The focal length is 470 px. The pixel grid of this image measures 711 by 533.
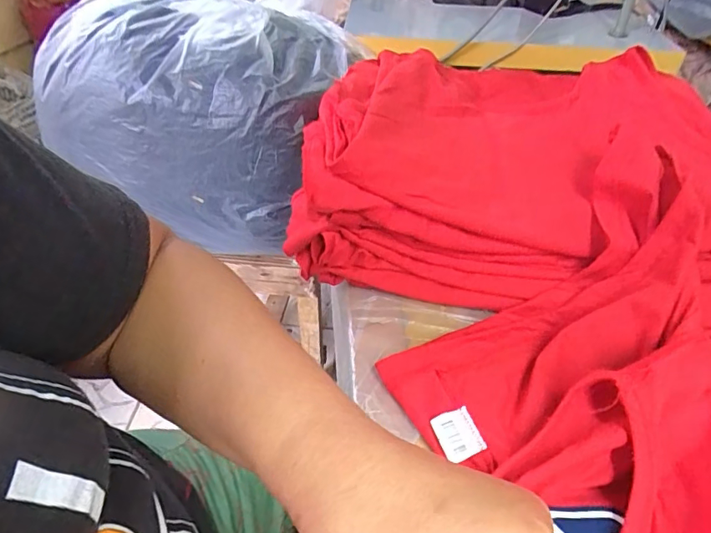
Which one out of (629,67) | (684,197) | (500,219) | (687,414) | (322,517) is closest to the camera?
(322,517)

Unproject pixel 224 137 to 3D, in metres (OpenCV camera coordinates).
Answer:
(-0.173, -0.171, 0.635)

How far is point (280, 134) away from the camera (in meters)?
0.638

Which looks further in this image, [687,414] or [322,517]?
[687,414]

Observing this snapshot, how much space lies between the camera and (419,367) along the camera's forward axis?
1.209ft

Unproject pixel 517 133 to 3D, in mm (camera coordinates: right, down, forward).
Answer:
(187, -153, 535)

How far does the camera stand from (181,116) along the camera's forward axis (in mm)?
629

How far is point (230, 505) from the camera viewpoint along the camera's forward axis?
0.391 meters

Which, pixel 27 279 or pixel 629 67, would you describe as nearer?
pixel 27 279

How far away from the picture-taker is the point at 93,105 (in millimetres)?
641

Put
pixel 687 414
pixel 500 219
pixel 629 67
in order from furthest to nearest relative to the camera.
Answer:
pixel 629 67, pixel 500 219, pixel 687 414

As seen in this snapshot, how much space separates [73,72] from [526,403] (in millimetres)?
681

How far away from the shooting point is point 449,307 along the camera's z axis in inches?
17.43

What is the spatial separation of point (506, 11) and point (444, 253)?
641 millimetres

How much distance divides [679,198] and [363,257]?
10.78 inches

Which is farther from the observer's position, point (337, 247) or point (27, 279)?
point (337, 247)

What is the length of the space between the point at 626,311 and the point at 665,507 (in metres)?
0.155

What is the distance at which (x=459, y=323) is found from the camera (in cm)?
43.1

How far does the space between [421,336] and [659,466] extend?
0.196 metres

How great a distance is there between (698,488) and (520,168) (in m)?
0.321

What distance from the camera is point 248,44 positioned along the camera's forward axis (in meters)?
0.643

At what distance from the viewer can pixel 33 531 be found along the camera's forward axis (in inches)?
6.14

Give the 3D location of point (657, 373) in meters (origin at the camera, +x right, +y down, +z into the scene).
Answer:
(0.213, 0.075, 0.324)
